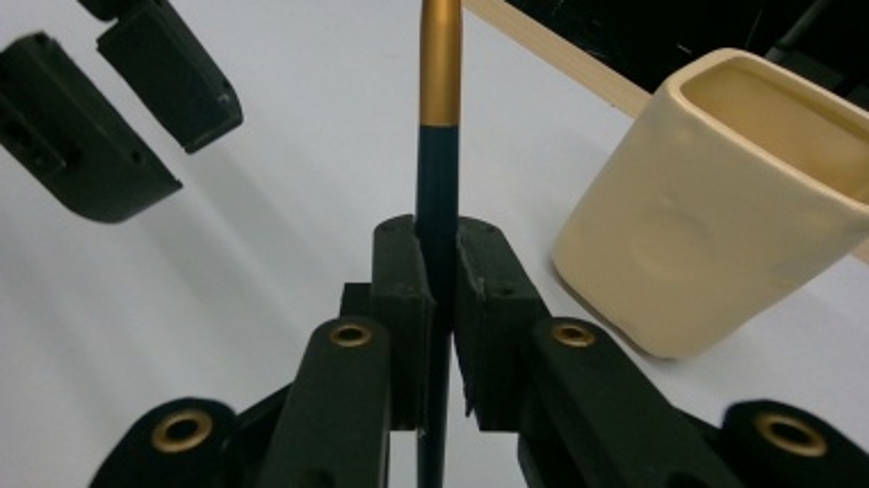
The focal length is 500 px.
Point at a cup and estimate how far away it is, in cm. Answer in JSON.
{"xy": [721, 210], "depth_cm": 17.6}
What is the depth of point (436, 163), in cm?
8.7
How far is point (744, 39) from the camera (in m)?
1.482
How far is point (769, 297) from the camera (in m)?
0.186
